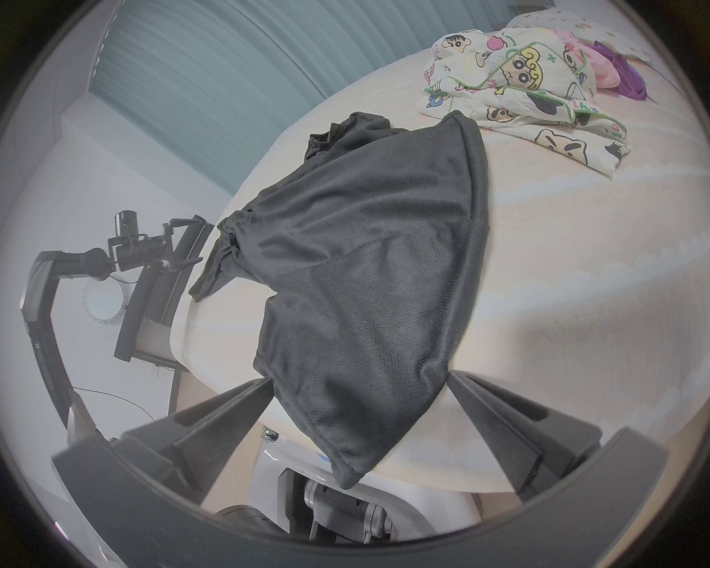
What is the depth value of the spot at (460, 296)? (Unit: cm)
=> Somewhere near 9.2 centimeters.
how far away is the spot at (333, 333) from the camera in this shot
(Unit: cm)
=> That's 12.1 centimeters.
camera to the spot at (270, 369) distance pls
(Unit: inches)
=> Roughly 5.0 inches.
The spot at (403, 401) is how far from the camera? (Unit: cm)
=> Its depth is about 8.7 centimeters.
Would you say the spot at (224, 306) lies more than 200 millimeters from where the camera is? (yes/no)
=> yes
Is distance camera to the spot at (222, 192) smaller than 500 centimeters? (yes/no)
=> yes
